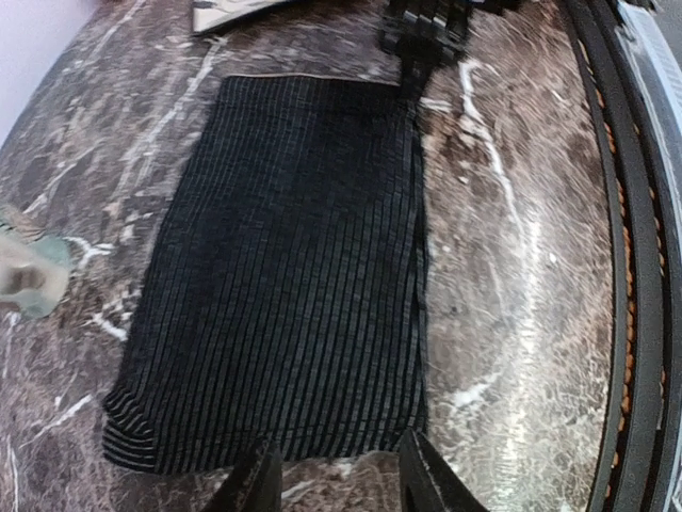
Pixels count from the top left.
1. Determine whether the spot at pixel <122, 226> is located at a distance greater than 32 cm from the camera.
No.
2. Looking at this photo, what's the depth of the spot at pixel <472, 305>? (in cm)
18.4 cm.
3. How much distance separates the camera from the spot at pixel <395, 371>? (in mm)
174 mm.
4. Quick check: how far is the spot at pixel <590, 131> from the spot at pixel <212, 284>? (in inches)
10.8 in.
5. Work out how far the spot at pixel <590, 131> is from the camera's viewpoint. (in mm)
204 mm.
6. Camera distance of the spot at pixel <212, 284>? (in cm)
20.7 cm.
